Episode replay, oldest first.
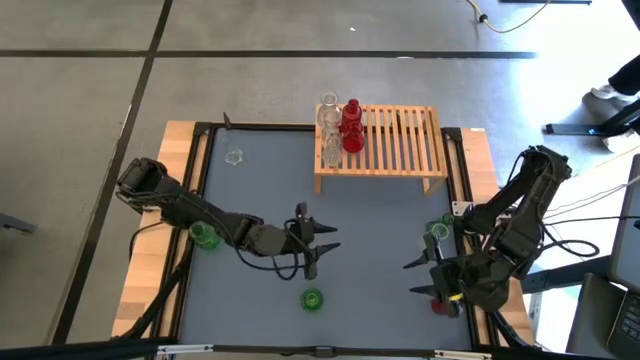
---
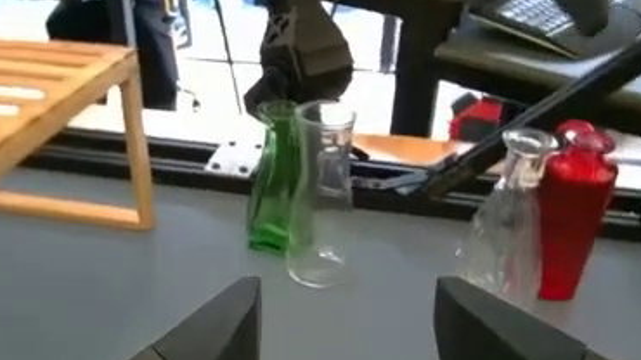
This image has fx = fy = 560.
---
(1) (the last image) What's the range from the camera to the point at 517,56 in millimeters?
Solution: 790mm
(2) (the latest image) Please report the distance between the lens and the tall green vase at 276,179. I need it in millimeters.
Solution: 477mm
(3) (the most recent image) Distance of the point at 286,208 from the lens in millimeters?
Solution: 481mm
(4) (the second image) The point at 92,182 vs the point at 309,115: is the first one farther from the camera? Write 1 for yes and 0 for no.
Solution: 1
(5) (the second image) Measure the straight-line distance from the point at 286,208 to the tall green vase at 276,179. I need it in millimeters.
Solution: 27mm
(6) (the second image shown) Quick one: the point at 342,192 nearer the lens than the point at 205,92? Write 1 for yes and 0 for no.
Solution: 1
